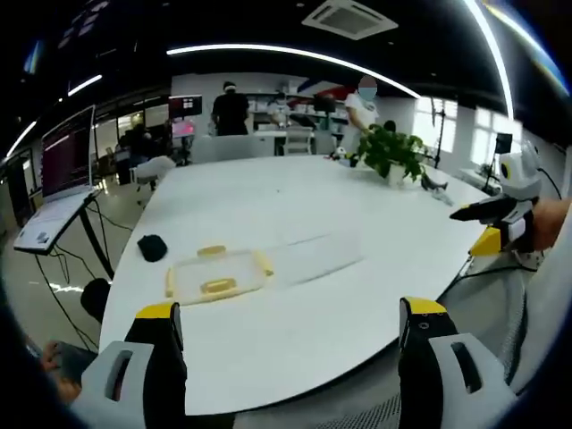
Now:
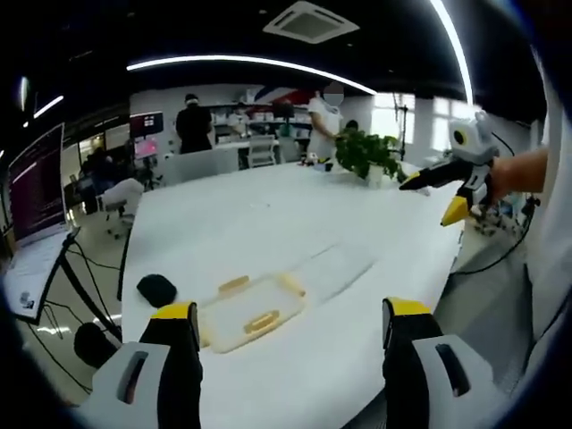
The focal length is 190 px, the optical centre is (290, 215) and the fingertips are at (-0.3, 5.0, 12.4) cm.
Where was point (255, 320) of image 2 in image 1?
[210, 282]
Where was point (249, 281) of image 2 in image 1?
[225, 252]
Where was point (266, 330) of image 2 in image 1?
[223, 295]
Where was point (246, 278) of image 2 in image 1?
[222, 248]
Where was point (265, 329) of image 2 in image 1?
[222, 294]
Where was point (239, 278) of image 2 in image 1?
[216, 246]
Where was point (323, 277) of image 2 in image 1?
[298, 263]
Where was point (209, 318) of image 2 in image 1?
[180, 276]
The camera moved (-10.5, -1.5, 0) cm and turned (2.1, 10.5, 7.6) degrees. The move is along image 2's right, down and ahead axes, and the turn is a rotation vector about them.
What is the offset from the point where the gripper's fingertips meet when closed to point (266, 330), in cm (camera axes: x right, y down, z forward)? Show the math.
Same point in image 1: (223, 295)
Lens distortion: too large to triangulate
Depth by eye ≈ 24.7 cm
Right of the camera ≈ -3.6 cm
Down from the camera ≈ 17.4 cm
Offset = (right, down, depth) - fingertips = (-3.6, 17.4, 24.7) - (-0.3, 5.0, 12.4) = (-3.3, 12.4, 12.3) cm
Would the fingertips close on that exact spot? no
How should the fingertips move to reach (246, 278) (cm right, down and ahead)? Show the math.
Same point in image 1: (222, 248)
Lens distortion: small
Corrected for the turn = (222, 248) rotated by (-2.1, -10.5, -7.6) degrees = (185, 270)
Shift in x = 185 - 246 = -61 px
Pixels from centre = 185 - 290 = -105 px
Depth = (focal length × move right - pixels from centre × move ahead) / shift = (190 × (-10.5) - (-105) × 0) / (-61) = (-1995 - 0) / (-61) = -1995 / (-61) = 32.7 cm
Right of the camera ≈ -8.2 cm
Down from the camera ≈ 11.6 cm
Offset = (right, down, depth) - fingertips = (-8.2, 11.6, 32.7) - (-0.3, 5.0, 12.4) = (-7.9, 6.6, 20.3) cm
Would the fingertips close on that exact spot? no
